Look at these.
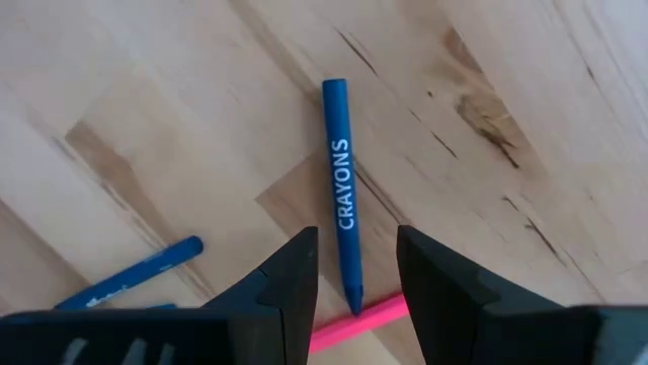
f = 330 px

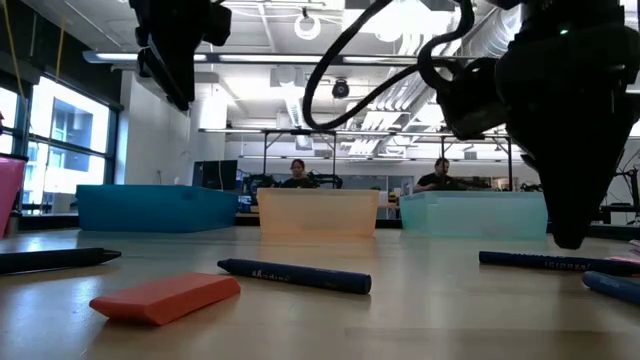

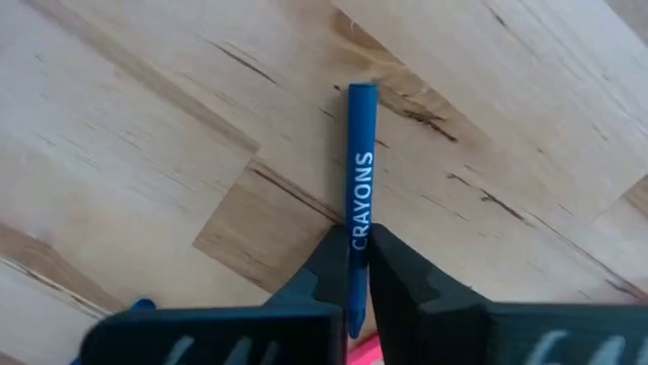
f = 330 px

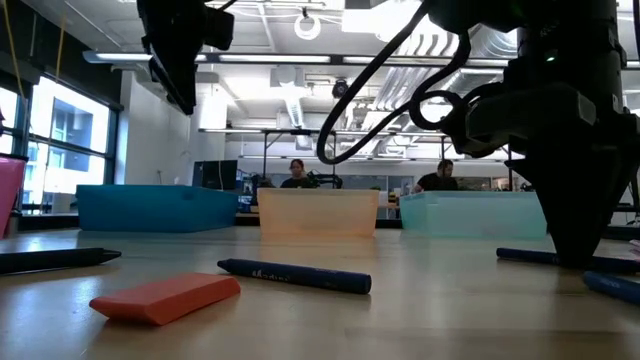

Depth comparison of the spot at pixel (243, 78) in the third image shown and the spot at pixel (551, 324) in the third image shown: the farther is the spot at pixel (243, 78) in the third image shown.
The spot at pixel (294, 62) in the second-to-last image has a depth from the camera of 3 inches.
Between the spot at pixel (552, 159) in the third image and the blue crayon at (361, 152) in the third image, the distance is 2 inches.
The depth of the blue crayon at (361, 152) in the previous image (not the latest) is 3 inches.
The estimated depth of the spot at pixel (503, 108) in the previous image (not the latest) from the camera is 3 inches.
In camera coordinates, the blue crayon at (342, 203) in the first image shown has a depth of 4 inches.
